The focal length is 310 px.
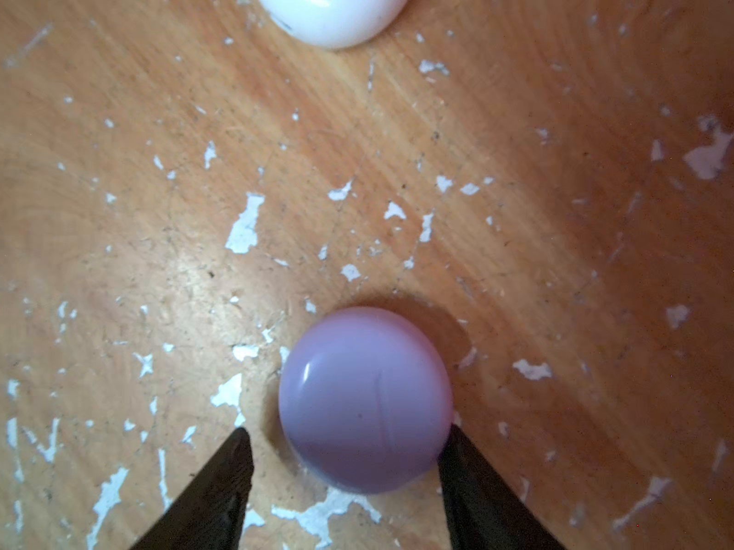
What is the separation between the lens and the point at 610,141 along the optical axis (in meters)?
0.10

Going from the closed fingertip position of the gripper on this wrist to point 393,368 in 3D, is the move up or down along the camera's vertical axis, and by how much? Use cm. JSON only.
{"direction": "up", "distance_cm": 2.5}

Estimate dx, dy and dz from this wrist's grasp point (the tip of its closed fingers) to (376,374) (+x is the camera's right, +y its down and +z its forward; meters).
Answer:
(0.010, -0.023, -0.012)

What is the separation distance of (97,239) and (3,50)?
0.222 feet

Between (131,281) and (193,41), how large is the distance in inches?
3.05

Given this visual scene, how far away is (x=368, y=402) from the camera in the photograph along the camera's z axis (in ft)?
0.27

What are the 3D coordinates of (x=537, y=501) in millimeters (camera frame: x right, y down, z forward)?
(55, 69, 107)

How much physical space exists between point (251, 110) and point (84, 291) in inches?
3.28

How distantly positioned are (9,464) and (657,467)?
225 millimetres

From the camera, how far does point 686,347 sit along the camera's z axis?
10.2 centimetres

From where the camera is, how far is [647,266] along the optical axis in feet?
0.33

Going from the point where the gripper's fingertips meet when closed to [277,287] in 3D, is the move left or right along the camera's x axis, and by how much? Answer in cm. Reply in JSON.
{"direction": "left", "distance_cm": 2.2}

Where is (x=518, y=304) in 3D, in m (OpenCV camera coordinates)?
(0.047, 0.008, 0.101)

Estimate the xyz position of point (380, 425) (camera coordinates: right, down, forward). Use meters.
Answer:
(0.003, 0.037, 0.083)

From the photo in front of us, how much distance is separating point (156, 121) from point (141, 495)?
0.12m

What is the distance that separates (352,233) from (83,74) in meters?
0.10

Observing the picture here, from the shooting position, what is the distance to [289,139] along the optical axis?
9.7 centimetres

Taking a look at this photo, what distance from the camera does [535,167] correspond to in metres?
0.10

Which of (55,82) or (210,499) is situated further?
(55,82)

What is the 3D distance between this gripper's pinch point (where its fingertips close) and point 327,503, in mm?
30

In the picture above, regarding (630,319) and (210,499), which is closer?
(210,499)

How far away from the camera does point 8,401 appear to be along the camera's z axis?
0.347 ft

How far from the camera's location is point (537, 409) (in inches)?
4.11

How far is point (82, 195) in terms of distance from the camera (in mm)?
99

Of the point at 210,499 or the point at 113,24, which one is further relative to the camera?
the point at 113,24
